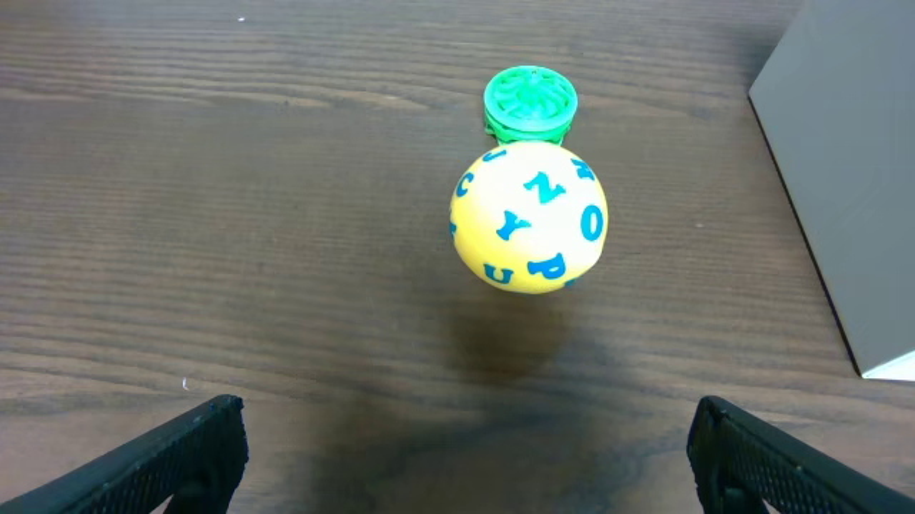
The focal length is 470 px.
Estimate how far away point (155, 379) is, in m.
0.20
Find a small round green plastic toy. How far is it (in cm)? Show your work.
Pixel: (529, 94)
Edge pixels: (485, 104), (576, 104)
Size in the image = 576 - 485 = 91 px
True size ≈ 5.0 cm
Distance from the camera = focal length * true size / size in the image = 470 * 5.0 / 91 = 25.8 cm
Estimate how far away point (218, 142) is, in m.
0.27
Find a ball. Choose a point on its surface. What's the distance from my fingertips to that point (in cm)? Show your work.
Where the fingertips would meet: at (456, 421), depth ≈ 9.5 cm
Ball: at (529, 202), depth ≈ 16.8 cm
Ahead = object depth - fingertip depth = 16.8 - 9.5 = 7.3 cm
Right of the fingertips ≈ 2.5 cm
Down from the fingertips ≈ -5.4 cm
Distance = sqrt(ahead^2 + right^2 + down^2) = sqrt(7.3^2 + 2.5^2 + (-5.4)^2) = 9.4 cm
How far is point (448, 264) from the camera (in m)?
0.23
